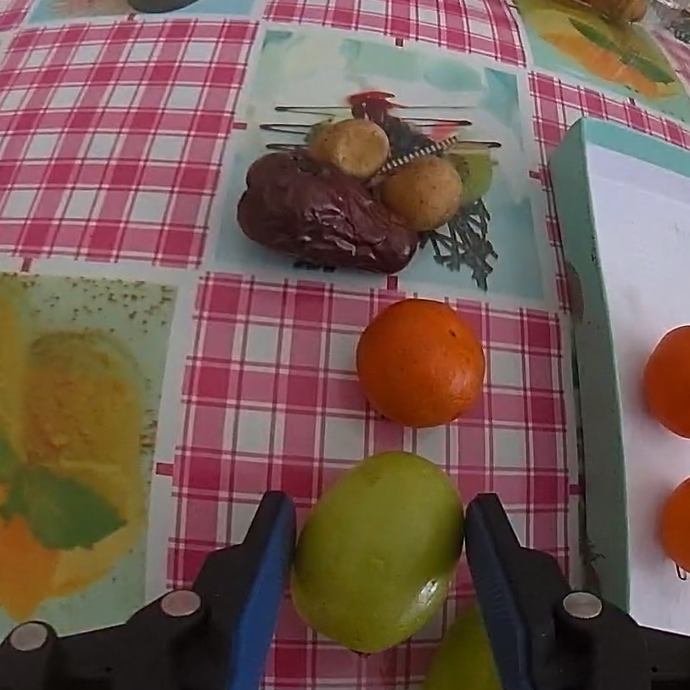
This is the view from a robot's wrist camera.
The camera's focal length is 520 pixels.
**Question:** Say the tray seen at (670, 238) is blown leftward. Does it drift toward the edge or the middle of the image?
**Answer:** the middle

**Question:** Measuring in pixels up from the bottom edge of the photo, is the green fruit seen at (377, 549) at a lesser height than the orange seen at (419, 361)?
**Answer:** yes

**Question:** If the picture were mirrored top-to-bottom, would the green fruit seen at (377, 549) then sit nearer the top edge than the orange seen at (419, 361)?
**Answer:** yes

